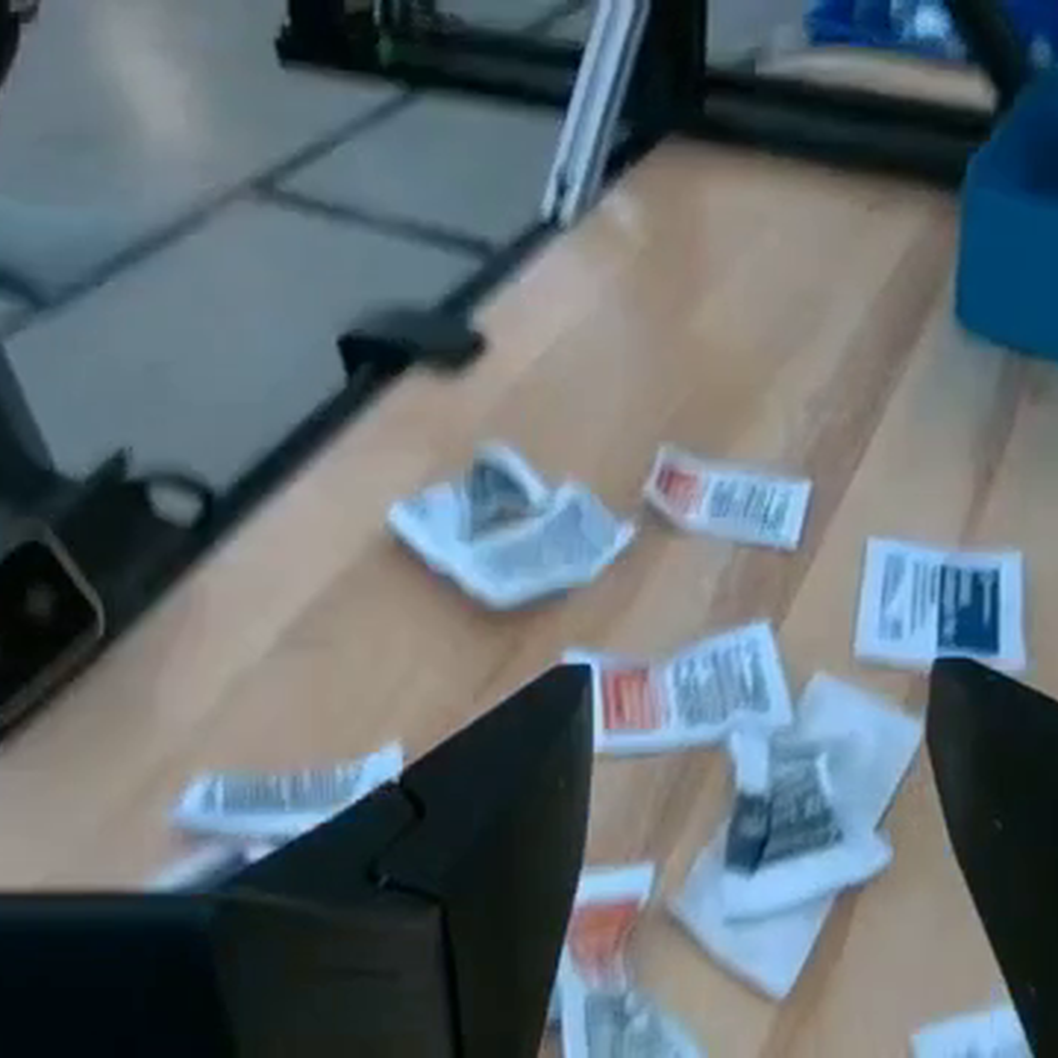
(1) Find the depth of the white packet at (730, 501). [mm] A rough figure will do.
Solution: 332 millimeters
(2) Sanity check: how long is the white packet at (730, 501) really? [mm] A rough figure will do.
Solution: 55 millimeters
